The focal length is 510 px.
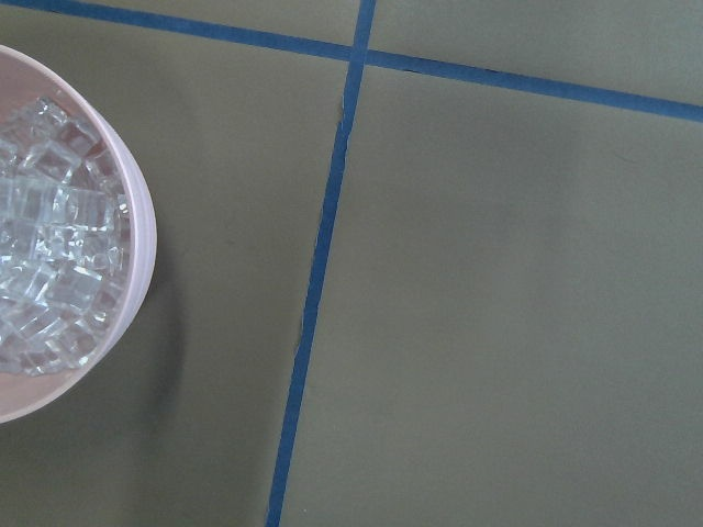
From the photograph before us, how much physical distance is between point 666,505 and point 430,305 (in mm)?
210

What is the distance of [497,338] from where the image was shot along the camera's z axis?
34.3 centimetres

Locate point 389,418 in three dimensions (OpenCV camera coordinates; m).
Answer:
(0.025, 0.108, 0.349)

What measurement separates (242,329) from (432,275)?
136 mm

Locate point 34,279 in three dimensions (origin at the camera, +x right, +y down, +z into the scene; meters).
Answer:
(-0.185, 0.010, 0.295)

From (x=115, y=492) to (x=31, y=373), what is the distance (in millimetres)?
114

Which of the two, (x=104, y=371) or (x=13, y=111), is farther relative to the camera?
(x=104, y=371)

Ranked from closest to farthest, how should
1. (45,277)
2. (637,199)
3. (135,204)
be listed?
(135,204) → (45,277) → (637,199)

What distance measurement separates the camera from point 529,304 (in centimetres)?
34.1

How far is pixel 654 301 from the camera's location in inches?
13.28

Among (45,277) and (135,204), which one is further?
(45,277)

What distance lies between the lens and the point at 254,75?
34.2 centimetres

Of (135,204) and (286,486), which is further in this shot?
(286,486)

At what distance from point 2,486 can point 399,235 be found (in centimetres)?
33.6

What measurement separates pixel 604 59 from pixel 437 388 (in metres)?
0.244

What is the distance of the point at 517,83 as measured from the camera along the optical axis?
33.5 centimetres

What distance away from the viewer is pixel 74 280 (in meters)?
0.296

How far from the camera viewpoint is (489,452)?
347mm

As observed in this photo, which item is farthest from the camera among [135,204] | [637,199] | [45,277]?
[637,199]

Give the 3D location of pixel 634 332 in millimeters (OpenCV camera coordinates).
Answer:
(188, 47, 339)

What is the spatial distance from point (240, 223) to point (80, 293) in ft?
0.348

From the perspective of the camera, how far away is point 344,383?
34.9 cm

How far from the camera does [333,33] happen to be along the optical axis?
0.339 m
